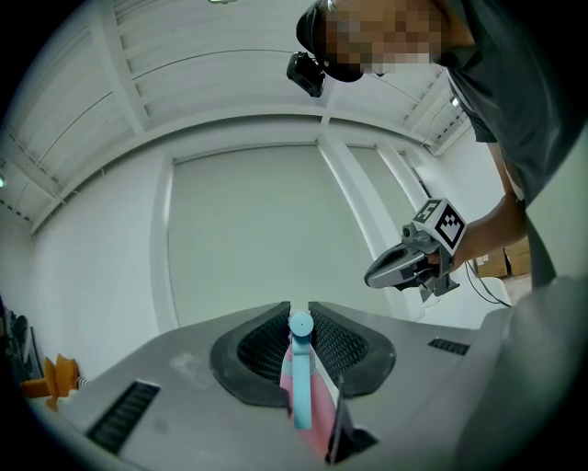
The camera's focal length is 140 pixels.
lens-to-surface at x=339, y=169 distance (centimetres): 112.6
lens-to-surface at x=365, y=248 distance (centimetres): 102.2
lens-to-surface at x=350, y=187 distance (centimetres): 106.7
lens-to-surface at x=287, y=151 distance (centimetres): 118.9
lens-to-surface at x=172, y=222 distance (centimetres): 82.5
